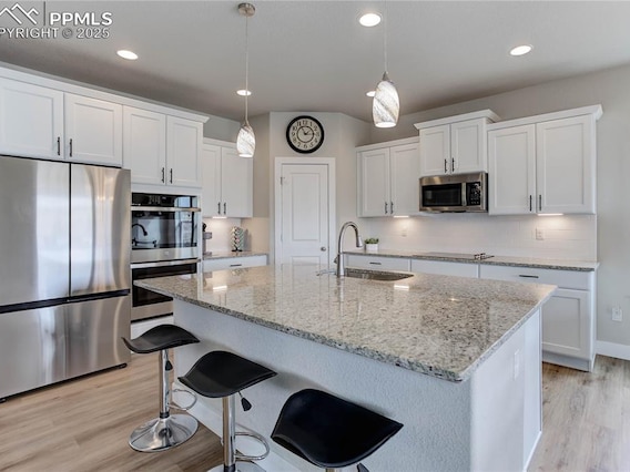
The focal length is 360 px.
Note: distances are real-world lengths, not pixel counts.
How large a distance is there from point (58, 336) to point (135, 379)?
0.68 m

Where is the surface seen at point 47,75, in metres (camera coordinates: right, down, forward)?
(-2.58, -1.55, 3.58)

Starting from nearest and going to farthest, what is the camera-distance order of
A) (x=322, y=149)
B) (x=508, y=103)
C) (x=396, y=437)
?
(x=396, y=437) → (x=508, y=103) → (x=322, y=149)

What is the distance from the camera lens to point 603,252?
11.0 feet

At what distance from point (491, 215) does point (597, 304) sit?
130 centimetres

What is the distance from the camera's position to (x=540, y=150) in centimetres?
340

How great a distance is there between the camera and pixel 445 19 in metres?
2.51

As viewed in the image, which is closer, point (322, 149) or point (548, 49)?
point (548, 49)

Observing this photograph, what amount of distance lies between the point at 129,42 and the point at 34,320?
227 cm

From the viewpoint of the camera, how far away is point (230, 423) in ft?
5.42

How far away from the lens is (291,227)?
15.4ft

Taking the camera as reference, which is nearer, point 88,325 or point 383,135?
point 88,325

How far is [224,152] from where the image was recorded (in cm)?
461

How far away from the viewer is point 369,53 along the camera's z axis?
3054 mm

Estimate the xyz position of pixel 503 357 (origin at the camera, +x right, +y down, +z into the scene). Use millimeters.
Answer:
(742, 478, 1391)

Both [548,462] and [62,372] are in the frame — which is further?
[62,372]

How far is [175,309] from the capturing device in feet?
8.14

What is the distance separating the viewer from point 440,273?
3.75 meters

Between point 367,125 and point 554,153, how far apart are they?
2.54 metres

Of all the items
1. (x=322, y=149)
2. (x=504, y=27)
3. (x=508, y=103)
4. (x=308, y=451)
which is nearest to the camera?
(x=308, y=451)

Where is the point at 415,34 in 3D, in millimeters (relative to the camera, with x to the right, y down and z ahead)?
(773, -1543, 2730)

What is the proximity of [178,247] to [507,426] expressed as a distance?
3.27 m

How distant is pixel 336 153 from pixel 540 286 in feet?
10.6
